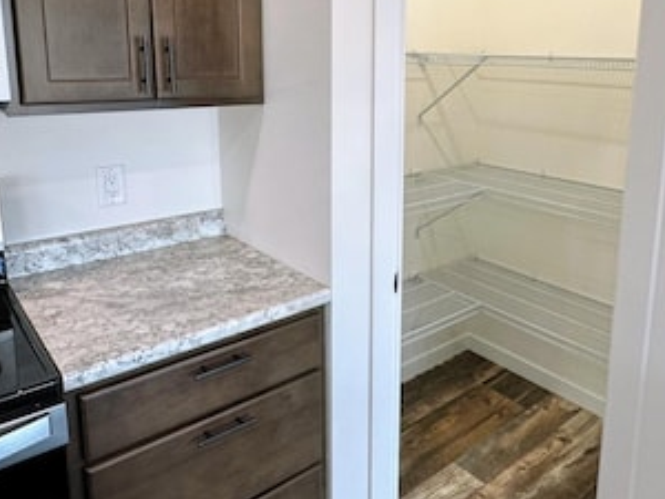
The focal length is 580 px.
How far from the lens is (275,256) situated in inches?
72.9

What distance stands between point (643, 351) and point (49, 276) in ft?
5.27

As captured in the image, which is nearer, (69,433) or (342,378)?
(69,433)

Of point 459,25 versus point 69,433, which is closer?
point 69,433

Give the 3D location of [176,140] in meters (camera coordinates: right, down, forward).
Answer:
(-0.49, -0.37, 1.96)

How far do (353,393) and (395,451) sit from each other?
0.73 ft

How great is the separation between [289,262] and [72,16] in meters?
0.86

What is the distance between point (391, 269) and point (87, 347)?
2.39ft

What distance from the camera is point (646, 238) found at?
131 cm

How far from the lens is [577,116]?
7.64 feet

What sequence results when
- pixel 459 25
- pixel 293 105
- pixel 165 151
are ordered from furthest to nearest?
1. pixel 459 25
2. pixel 165 151
3. pixel 293 105

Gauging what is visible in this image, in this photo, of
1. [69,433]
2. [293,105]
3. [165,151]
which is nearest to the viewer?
[69,433]

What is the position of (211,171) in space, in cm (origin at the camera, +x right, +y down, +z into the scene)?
(-40, -28, 205)

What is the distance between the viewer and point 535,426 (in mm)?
2566

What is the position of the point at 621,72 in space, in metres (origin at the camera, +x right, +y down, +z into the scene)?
(1.17, -0.71, 2.10)

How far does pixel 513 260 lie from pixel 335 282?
4.89ft

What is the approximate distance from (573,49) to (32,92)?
198cm

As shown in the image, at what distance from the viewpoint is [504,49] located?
8.31 feet

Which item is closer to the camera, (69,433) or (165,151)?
(69,433)

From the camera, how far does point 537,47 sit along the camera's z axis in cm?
239

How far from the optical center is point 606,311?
2456mm

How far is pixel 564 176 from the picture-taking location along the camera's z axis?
8.06 feet

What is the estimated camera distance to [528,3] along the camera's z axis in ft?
7.77
